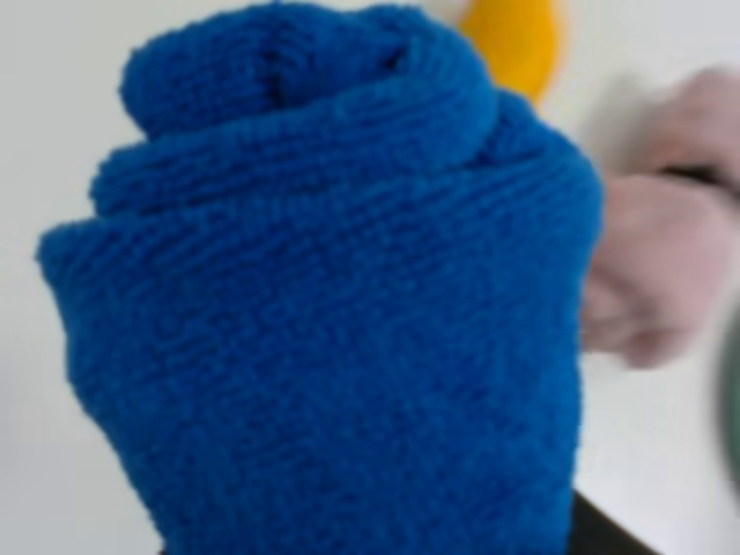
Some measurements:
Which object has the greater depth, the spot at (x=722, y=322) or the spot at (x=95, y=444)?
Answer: the spot at (x=722, y=322)
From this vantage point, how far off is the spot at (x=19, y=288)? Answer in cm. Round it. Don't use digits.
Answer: thirty-six centimetres
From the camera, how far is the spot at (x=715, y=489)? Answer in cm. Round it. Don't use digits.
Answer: forty-five centimetres
